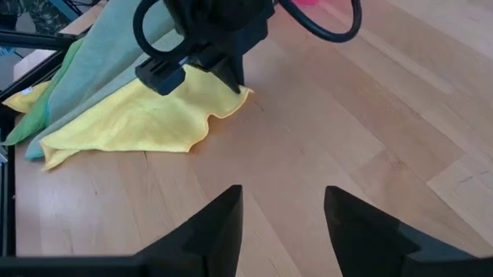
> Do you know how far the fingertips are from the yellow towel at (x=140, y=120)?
Roughly 35.3 cm.
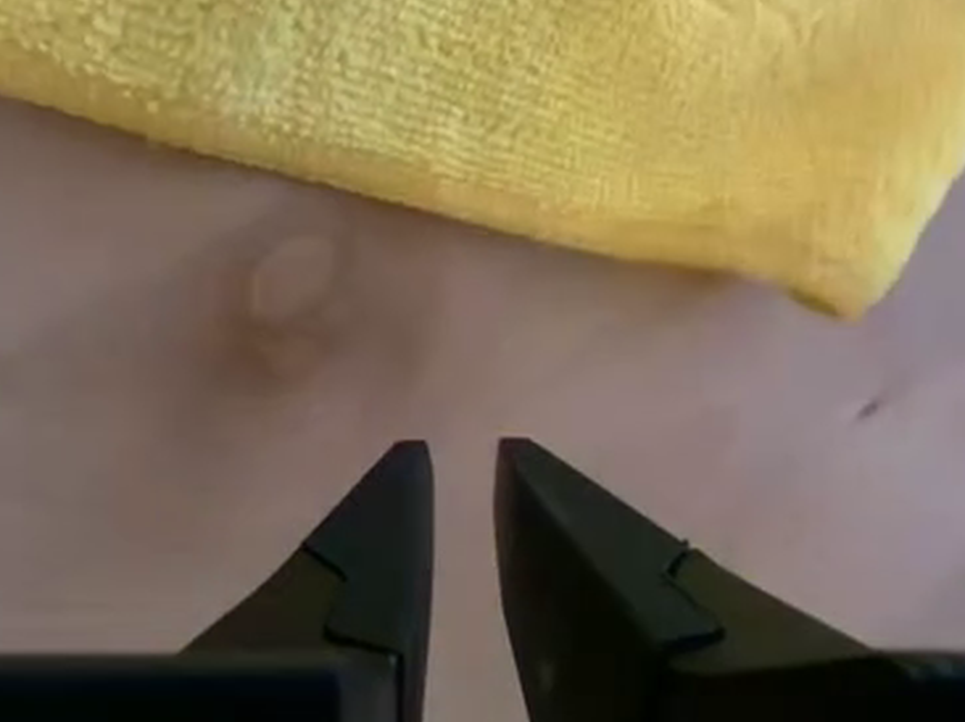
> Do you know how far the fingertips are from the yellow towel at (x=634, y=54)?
Roughly 7.6 cm.
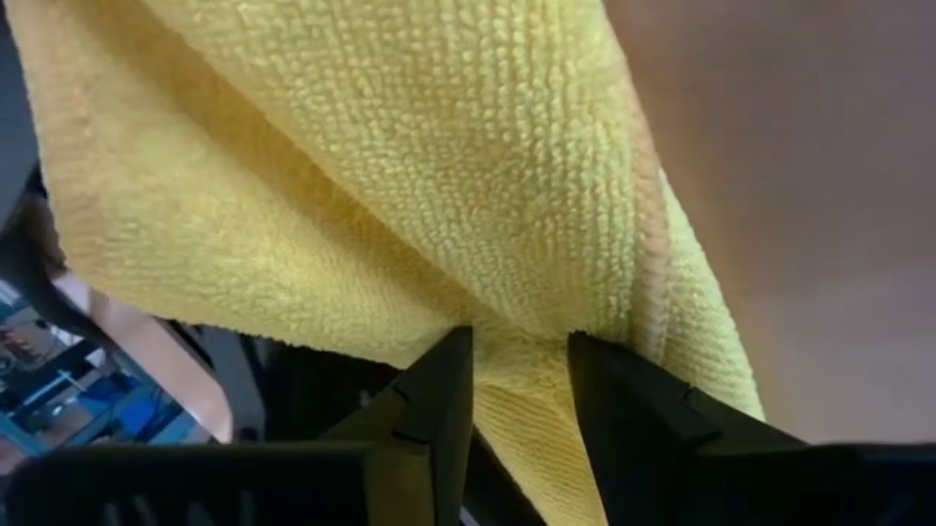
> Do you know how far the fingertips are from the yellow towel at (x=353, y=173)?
Roughly 5.3 cm.
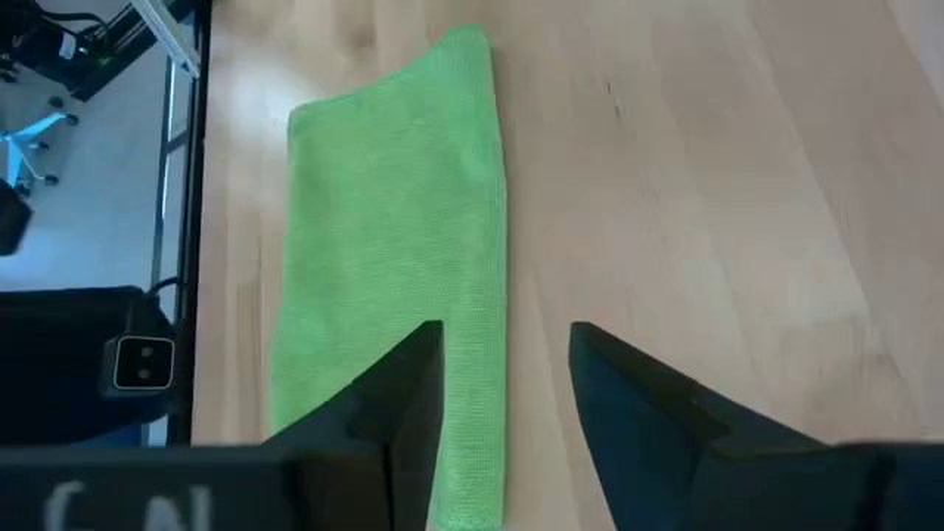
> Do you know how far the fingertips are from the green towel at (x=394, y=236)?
Roughly 23.1 cm.
